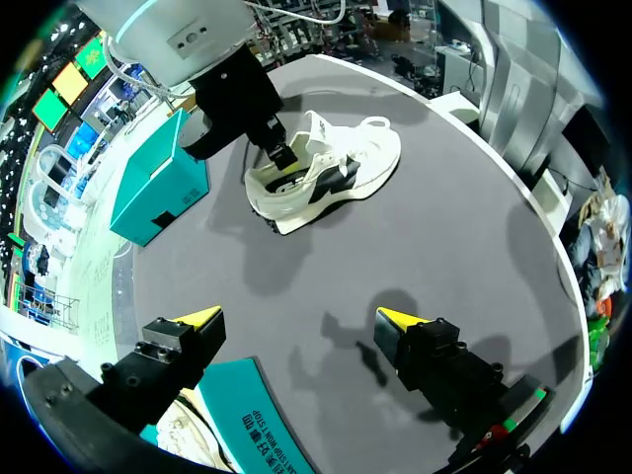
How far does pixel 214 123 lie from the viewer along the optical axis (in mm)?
157

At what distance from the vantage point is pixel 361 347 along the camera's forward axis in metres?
0.26

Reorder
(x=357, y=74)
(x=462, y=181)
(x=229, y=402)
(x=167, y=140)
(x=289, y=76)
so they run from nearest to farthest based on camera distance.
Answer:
(x=229, y=402) < (x=462, y=181) < (x=357, y=74) < (x=167, y=140) < (x=289, y=76)

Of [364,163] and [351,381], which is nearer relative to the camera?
[351,381]

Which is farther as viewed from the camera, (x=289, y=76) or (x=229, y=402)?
(x=289, y=76)

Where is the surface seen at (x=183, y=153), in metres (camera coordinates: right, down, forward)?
(-0.309, -0.202, 0.422)

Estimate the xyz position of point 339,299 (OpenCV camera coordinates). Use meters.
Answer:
(0.047, 0.097, 0.301)

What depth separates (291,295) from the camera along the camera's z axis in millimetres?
324

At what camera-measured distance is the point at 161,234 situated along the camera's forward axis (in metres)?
0.49

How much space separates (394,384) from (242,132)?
14.58 inches

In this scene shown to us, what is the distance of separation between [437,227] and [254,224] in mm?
336

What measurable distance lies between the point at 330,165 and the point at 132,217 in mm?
505

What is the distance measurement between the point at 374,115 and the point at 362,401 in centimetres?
58.8

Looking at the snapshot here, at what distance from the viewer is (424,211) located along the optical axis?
31.4 centimetres

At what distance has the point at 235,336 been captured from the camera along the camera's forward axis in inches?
12.62

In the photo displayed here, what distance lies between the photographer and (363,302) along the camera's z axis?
0.949 ft

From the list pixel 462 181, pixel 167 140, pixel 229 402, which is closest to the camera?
pixel 229 402

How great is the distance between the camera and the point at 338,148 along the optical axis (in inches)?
11.17

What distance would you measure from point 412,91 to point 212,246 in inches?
27.05

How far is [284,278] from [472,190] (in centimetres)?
38.6

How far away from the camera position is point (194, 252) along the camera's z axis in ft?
1.39

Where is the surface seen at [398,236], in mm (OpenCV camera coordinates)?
(144, 2, 312)

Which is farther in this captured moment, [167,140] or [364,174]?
[167,140]
